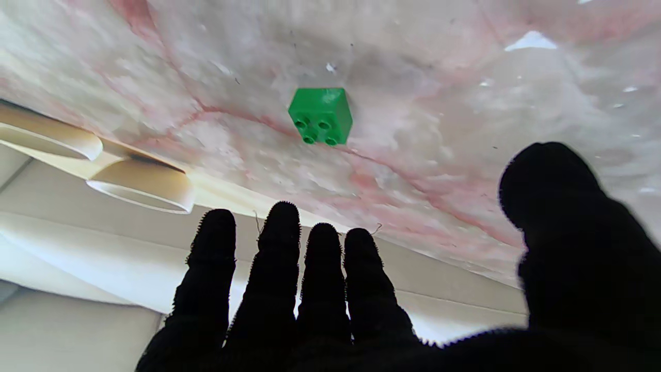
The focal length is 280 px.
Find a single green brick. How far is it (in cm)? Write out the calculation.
Position in the image: (321, 114)
Opposite edges: (291, 117), (352, 116)
Span in the image = √((352 - 291)² + (117 - 116)²) = 61 px
Physical span ≈ 4.0 cm
Distance from the camera = focal length · physical span / span in the image = 280 · 4.0 / 61 = 18.4 cm
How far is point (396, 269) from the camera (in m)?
0.37
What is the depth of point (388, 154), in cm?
21.8
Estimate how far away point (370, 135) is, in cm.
20.3
